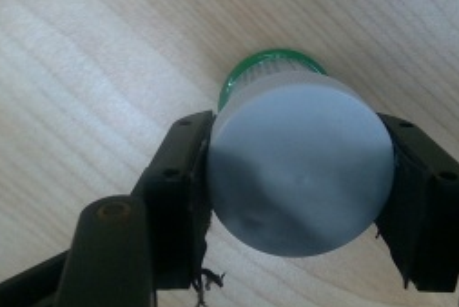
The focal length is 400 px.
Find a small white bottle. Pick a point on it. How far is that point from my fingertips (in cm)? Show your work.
Where the fingertips would meet: pixel (282, 149), depth ≈ 11.2 cm
Small white bottle: pixel (302, 153), depth ≈ 7.9 cm
Forward = object depth - fingertip depth = 7.9 - 11.2 = -3.3 cm
Right of the fingertips ≈ 0.1 cm
Down from the fingertips ≈ -0.1 cm
Straight-line distance = √(forward² + right² + down²) = √((-3.3)² + 0.1² + (-0.1)²) = 3.3 cm
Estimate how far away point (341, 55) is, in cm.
13.2
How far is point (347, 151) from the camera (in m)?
0.079
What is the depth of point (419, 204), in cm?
7.3
